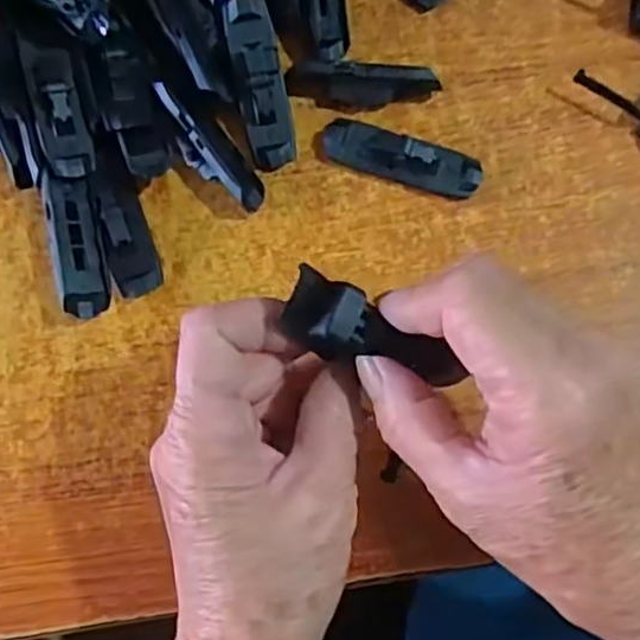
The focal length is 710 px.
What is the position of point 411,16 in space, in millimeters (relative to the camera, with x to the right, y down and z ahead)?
(46, -152, 356)

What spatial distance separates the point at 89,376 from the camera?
0.318m

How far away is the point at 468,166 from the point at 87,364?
19.7 cm

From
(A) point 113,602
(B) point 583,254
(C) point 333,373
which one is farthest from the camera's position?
(B) point 583,254

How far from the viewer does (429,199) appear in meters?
0.335

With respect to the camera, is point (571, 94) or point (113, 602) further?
point (571, 94)

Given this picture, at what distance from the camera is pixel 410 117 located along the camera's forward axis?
342 mm

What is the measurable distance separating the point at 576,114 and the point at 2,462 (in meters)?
0.311

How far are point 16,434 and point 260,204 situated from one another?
15.0 cm

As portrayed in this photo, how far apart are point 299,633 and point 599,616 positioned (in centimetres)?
9.0

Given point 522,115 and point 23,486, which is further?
point 522,115

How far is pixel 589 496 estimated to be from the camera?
0.195 meters

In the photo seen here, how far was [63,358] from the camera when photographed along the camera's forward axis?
12.58 inches

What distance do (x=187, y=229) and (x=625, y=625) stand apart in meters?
0.239

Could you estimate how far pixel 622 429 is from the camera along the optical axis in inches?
7.76

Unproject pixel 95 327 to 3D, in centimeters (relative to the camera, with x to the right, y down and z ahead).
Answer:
(-10.2, 0.4, 32.4)

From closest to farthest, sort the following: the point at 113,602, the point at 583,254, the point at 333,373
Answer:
the point at 333,373, the point at 113,602, the point at 583,254

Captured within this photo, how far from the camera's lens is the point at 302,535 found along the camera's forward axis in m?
0.216

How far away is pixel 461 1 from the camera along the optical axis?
357 mm

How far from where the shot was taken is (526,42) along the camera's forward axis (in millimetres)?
352

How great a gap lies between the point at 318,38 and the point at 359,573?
0.245 meters

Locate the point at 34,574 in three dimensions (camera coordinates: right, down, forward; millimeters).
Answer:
(-121, 108, 300)

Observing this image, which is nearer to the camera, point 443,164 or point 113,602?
point 113,602
